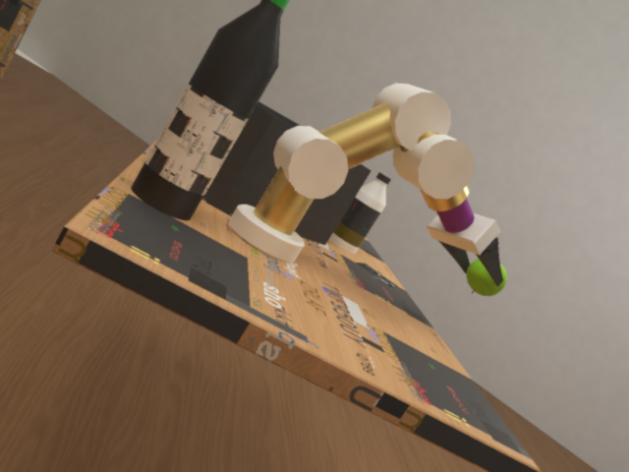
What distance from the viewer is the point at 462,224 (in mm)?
1020

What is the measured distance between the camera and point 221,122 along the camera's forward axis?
816 millimetres

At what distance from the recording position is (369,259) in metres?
1.431

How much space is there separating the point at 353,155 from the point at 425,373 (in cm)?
32.2

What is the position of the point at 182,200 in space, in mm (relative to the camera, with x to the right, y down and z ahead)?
(-169, -46, 837)

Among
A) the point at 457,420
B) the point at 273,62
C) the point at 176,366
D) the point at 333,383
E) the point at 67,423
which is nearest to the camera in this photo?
the point at 333,383

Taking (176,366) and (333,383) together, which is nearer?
(333,383)

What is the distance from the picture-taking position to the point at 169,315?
89.75 inches

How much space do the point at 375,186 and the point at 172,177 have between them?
2.024 ft

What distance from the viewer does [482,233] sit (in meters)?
1.009

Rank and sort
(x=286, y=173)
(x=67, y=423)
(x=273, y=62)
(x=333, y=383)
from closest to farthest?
(x=333, y=383) < (x=273, y=62) < (x=286, y=173) < (x=67, y=423)

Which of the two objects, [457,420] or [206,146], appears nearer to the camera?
[457,420]

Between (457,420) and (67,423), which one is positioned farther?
(67,423)

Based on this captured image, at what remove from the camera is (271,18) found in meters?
0.813

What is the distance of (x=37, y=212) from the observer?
2459 mm

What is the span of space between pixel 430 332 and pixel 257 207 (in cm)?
36.3

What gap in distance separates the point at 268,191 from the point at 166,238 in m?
0.245

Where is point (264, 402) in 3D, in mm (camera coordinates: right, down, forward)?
(-157, 526, 2074)

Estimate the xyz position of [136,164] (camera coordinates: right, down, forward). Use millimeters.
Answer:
(-271, -108, 998)

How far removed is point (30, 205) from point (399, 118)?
1969 mm

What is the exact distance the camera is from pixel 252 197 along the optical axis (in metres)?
1.075

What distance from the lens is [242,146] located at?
1.040 m

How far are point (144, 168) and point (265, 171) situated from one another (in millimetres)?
265
